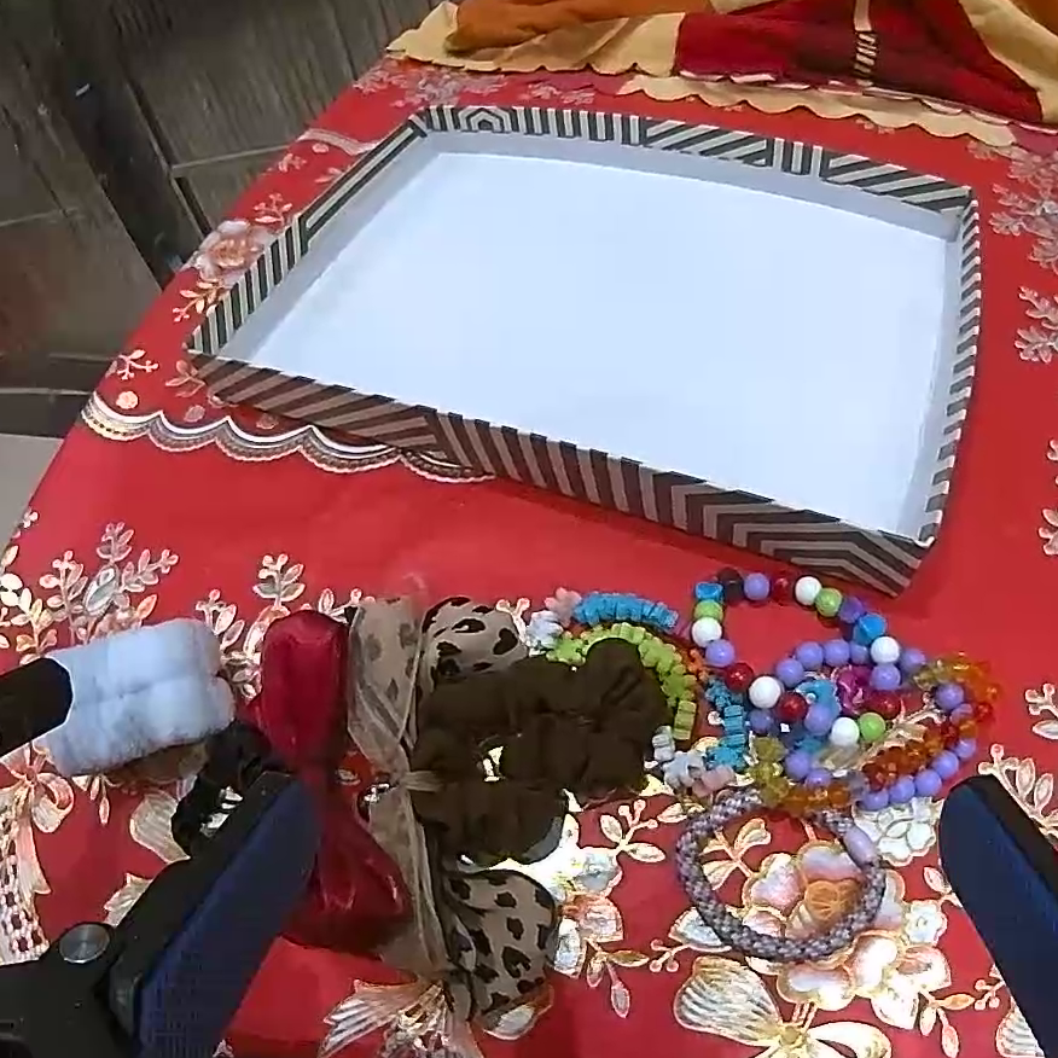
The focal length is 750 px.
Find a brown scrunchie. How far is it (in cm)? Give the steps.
Pixel: (571, 725)
Opposite edges: (431, 783), (668, 717)
Size in pixels = √((668 − 431)² + (783 − 717)²) = 246 px
Actual size ≈ 7.4 cm
Distance = focal length × actual size ÷ size in pixels = 750 × 7.4 ÷ 246 = 22.6 cm
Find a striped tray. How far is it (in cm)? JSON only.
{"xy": [806, 539], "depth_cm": 23.7}
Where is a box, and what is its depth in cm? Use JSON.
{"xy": [692, 326], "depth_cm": 31.4}
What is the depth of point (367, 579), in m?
0.269
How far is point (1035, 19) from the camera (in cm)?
40.6
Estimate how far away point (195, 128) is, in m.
0.869
